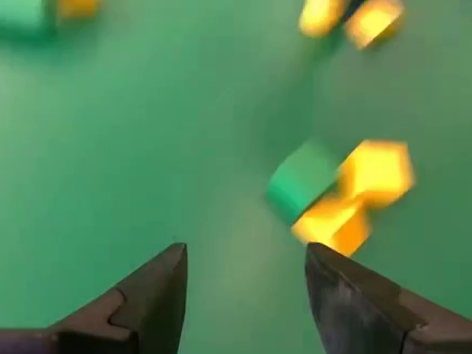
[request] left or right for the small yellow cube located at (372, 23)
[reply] right
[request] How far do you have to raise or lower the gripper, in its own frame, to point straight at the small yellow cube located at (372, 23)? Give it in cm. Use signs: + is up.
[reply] 9.6
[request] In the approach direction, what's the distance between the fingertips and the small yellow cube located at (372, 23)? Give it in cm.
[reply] 24.4
